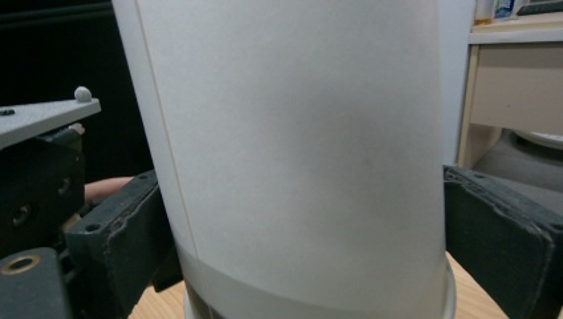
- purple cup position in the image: No purple cup visible.
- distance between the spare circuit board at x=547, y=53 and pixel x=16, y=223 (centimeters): Spare circuit board not visible.
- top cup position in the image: x=299, y=145
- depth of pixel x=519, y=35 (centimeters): 105
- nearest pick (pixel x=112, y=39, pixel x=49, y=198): pixel x=49, y=198
